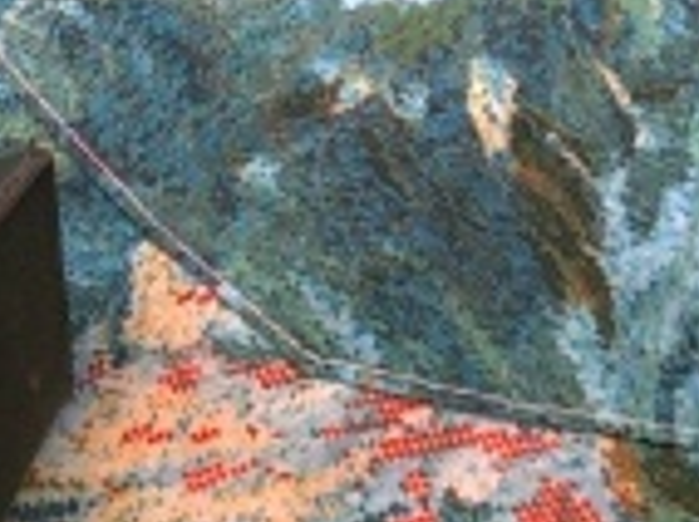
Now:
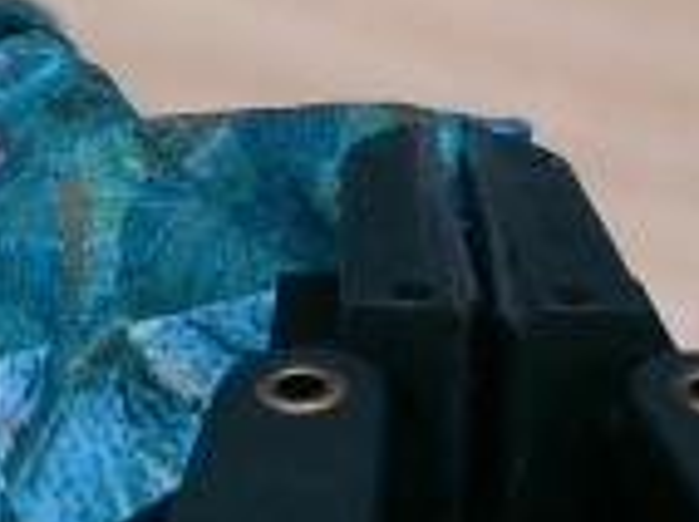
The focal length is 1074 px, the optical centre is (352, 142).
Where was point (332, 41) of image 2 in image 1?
out of view
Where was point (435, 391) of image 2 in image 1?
on the gripper
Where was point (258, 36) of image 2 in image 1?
out of view
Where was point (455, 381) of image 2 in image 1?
on the gripper
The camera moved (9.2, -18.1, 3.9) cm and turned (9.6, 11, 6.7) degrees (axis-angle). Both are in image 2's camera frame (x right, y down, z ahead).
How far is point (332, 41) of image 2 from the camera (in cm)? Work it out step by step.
Same point in image 1: out of view, so can't triangulate
Depth by eye ~ 28.1 cm
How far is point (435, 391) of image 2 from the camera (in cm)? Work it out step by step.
Same point in image 1: it moves with the camera, so can't triangulate
Depth by eye ~ 7.5 cm
